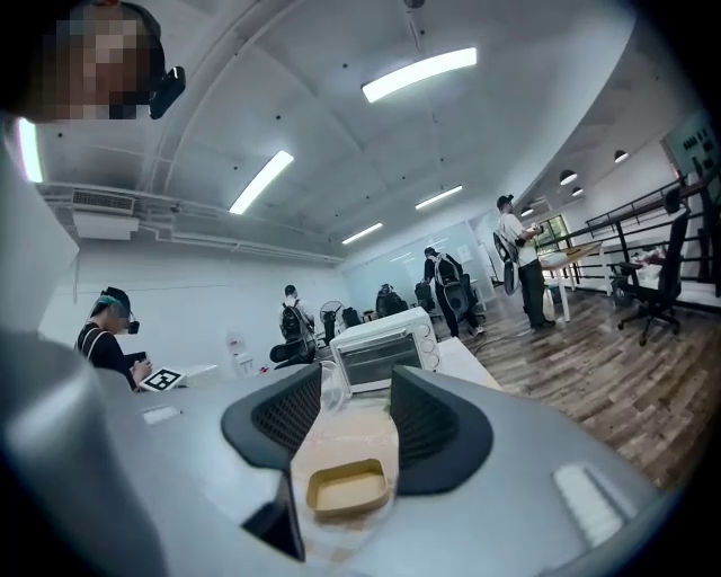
white toaster oven (x, y): column 383, row 345
